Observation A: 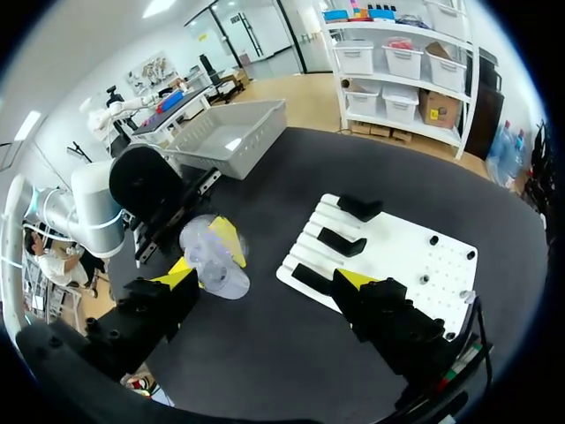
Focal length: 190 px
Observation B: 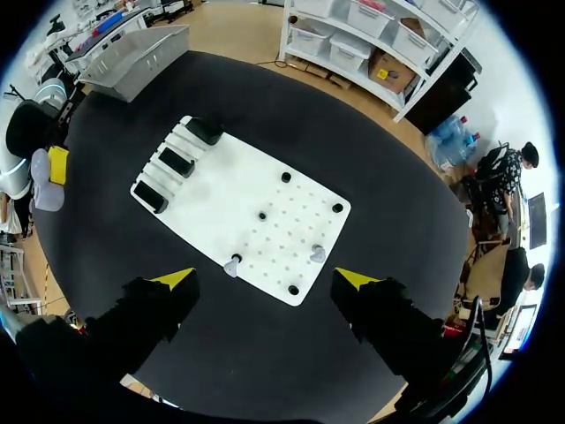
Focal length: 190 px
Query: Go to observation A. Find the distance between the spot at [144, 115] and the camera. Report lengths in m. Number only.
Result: 2.88
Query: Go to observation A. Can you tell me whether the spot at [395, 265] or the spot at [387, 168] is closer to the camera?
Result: spot at [395, 265]
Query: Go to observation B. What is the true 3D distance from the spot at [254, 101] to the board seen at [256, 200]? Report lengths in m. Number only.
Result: 0.18
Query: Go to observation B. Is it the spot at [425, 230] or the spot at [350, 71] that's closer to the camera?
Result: spot at [425, 230]
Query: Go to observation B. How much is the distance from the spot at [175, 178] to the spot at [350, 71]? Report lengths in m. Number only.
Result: 1.54
